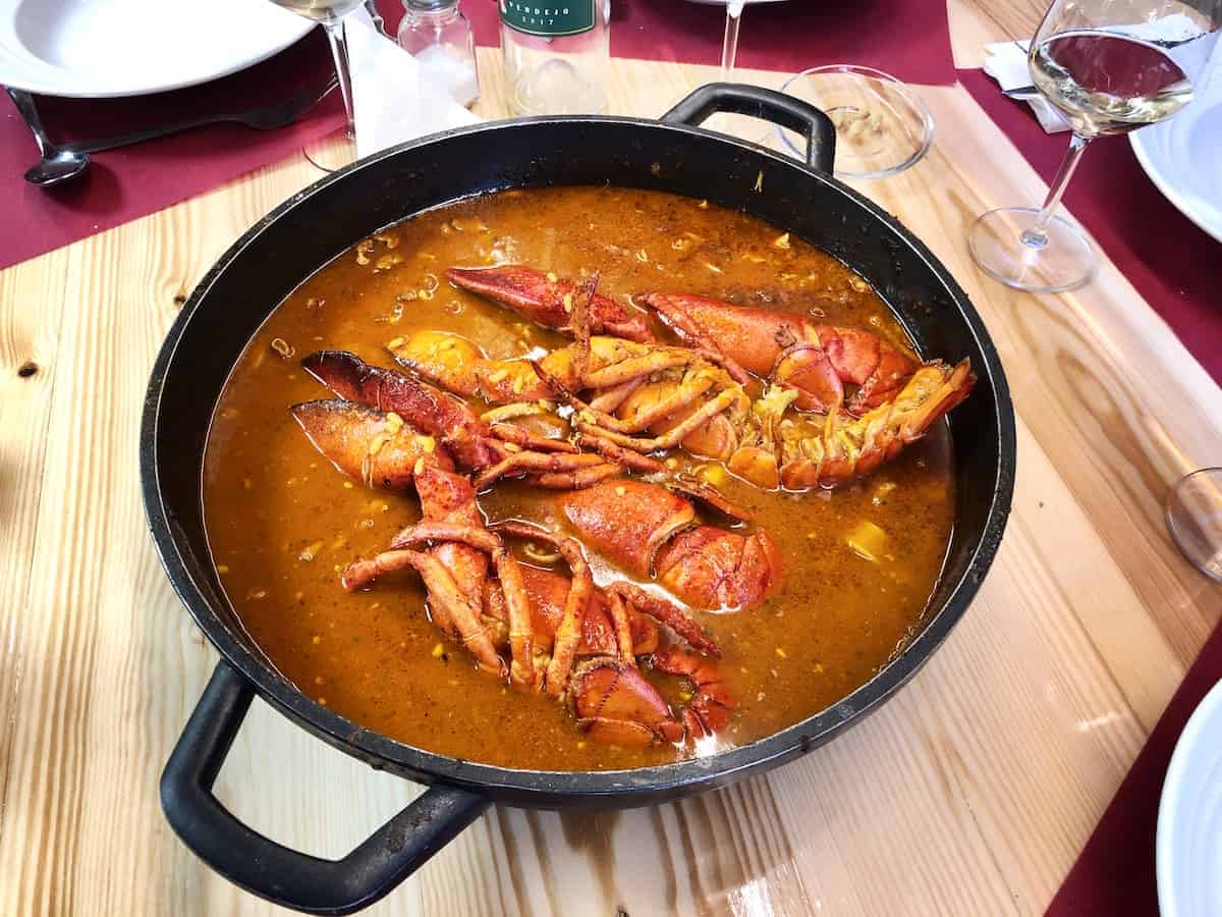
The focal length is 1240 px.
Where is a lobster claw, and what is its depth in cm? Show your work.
Location: (673, 545)
Edges: (563, 496), (776, 587)
Size in the image = √((776 − 563)² + (587 − 496)²) = 232 px
Physical size ≈ 9.4 cm
Distance = focal length × physical size ÷ size in the image = 1240 × 9.4 ÷ 232 = 50.2 cm
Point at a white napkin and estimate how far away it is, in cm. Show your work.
Location: (1018, 75)
Edges: (991, 44), (1061, 129)
Size in the image = √((1061 − 991)² + (129 − 44)²) = 110 px
Physical size ≈ 6.6 cm
Distance = focal length × physical size ÷ size in the image = 1240 × 6.6 ÷ 110 = 74.4 cm
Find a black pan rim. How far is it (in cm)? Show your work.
Location: (579, 781)
Edges: (170, 568), (995, 549)
Size in the image = √((995 − 170)² + (568 − 549)²) = 825 px
Physical size ≈ 27.1 cm
Distance = focal length × physical size ÷ size in the image = 1240 × 27.1 ÷ 825 = 40.7 cm
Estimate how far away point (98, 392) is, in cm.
59.7
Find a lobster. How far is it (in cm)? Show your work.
Location: (719, 390)
Edges: (396, 356), (948, 410)
Size in the image = √((948 − 396)² + (410 − 356)²) = 555 px
Physical size ≈ 24.3 cm
Distance = focal length × physical size ÷ size in the image = 1240 × 24.3 ÷ 555 = 54.3 cm
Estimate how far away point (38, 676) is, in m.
0.513
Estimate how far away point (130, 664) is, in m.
0.516
